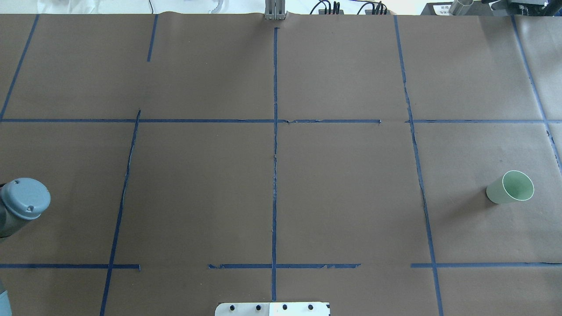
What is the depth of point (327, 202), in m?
0.816
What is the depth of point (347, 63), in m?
0.975
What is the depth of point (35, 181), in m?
0.577
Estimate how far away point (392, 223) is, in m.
0.793
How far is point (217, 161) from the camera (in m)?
0.856
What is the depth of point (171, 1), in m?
1.193
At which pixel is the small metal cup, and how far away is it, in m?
(459, 7), 1.076 m
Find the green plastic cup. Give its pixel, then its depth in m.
(513, 185), 0.796 m
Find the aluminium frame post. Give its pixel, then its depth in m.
(274, 9), 0.990 m
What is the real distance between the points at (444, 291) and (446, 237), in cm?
13.0
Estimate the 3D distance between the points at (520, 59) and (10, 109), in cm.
157.0
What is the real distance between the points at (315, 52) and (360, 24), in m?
0.194
